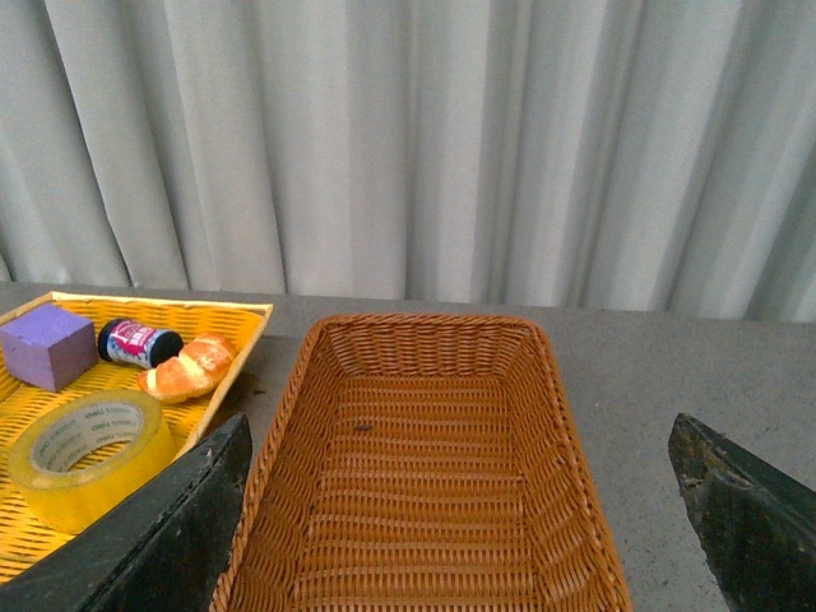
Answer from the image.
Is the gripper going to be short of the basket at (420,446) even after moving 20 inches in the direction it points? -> nope
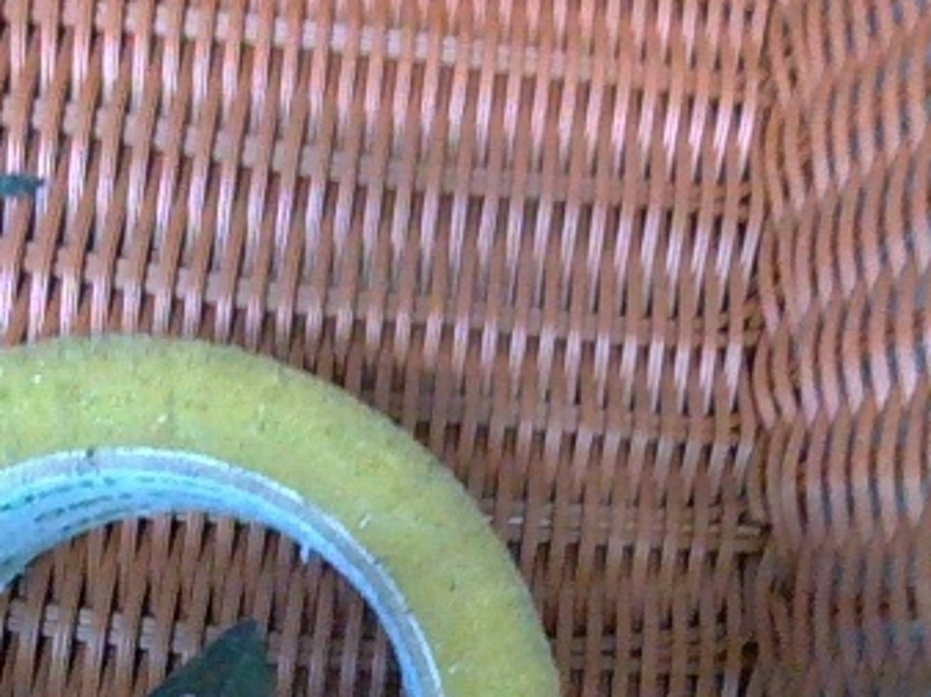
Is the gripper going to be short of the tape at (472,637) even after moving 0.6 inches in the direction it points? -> yep
